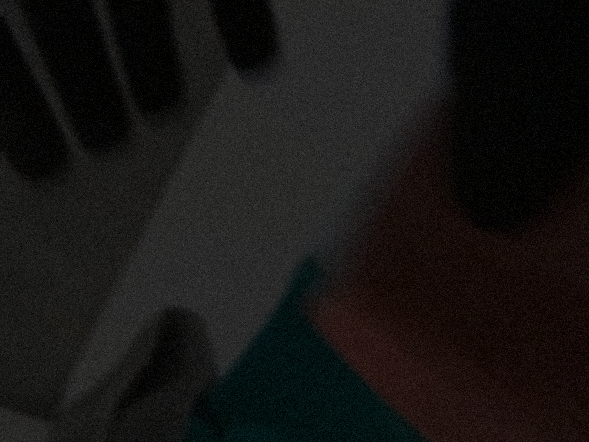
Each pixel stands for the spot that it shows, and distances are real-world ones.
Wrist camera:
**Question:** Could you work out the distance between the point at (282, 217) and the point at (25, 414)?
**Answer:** 360mm.

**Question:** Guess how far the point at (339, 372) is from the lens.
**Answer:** 221mm.

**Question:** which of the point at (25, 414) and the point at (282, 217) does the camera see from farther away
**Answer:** The point at (25, 414).

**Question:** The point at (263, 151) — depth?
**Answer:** 379mm.

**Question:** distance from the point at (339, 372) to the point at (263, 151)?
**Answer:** 188mm.

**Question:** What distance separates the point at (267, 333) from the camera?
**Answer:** 260mm.

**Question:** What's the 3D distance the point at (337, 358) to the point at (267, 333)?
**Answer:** 44mm.

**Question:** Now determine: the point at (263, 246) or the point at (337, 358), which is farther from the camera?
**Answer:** The point at (263, 246).

